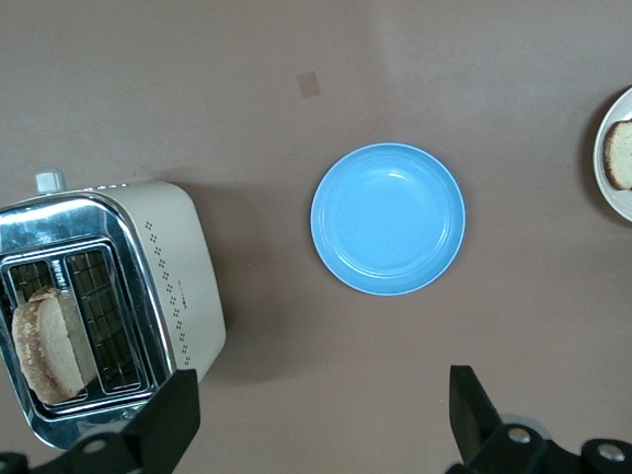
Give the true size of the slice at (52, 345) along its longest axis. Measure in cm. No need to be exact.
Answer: approximately 10 cm
